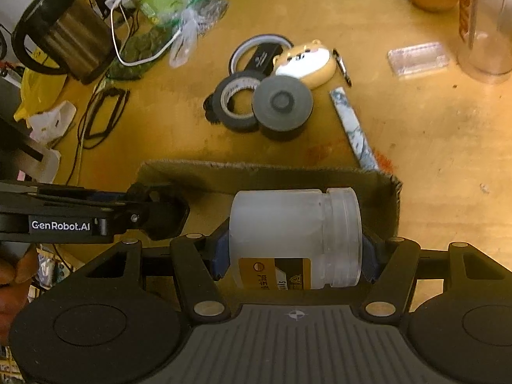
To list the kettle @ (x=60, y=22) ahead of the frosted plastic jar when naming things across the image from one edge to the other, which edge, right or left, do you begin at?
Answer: left
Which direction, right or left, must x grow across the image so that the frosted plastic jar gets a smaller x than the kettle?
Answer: left
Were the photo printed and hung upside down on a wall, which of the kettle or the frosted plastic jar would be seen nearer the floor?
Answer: the kettle
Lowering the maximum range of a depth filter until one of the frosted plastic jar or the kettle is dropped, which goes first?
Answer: the kettle
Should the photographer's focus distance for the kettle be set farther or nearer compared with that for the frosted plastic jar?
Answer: farther
